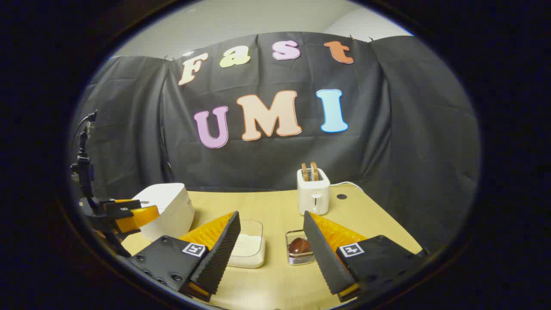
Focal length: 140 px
range to the spot at pixel (289, 170) = 862 mm
est. distance the spot at pixel (206, 67) to the spot at pixel (243, 60) = 291 mm
3D dist the spot at pixel (277, 131) to the spot at pixel (200, 137) = 532 mm
